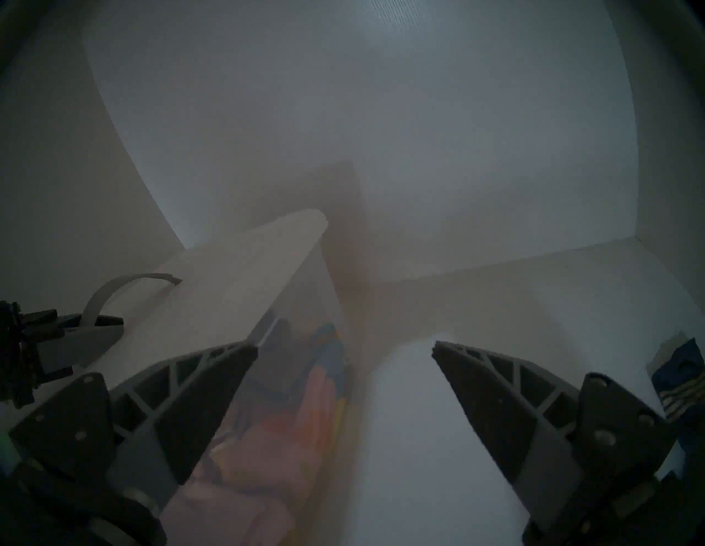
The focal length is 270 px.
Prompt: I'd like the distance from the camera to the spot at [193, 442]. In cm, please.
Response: Looks like 6.9 centimeters.

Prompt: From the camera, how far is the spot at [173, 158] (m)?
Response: Around 0.531 meters.

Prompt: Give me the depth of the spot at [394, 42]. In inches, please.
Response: Estimated at 13.6 inches.

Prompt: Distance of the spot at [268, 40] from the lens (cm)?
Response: About 37.5 centimeters.

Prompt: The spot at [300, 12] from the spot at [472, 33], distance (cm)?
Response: Roughly 25.8 centimeters.

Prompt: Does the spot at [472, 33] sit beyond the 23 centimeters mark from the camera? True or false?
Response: True

